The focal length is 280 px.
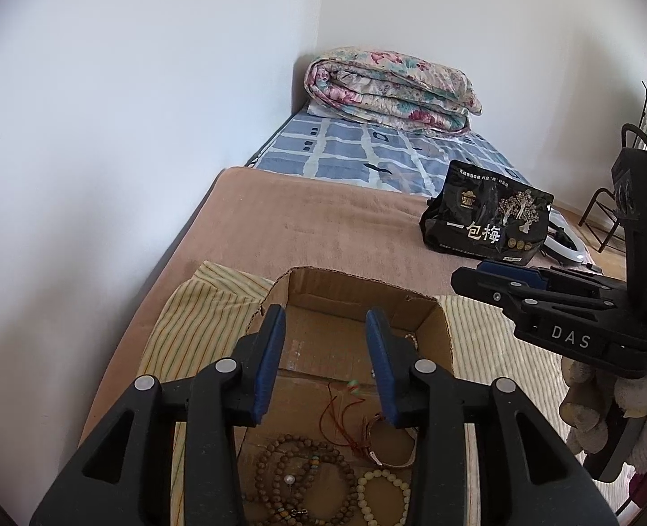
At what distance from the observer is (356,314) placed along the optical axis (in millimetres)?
303

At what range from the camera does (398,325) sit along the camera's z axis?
0.302m

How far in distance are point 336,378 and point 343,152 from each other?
0.644m

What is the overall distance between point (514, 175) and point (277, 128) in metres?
0.960

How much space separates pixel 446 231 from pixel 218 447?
1.426 ft

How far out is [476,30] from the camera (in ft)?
3.093

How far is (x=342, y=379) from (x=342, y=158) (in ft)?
1.940

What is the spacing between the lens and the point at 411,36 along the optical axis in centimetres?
105.7

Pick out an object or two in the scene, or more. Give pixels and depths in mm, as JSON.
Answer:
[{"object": "striped yellow cloth", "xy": [197, 315], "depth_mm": 289}, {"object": "tan blanket", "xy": [322, 221], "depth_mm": 453}]

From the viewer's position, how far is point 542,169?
4.688 feet

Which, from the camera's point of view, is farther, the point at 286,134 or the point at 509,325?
the point at 286,134

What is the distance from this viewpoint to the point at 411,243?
0.441 m

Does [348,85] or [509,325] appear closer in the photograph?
[509,325]

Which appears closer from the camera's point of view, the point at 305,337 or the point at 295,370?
the point at 295,370

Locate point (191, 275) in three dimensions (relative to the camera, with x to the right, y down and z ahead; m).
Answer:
(-0.170, 0.018, 0.328)

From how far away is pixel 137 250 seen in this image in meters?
0.295

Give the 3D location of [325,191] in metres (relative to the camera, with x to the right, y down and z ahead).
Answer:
(0.005, -0.138, 0.520)

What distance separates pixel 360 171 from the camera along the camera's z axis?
633 mm
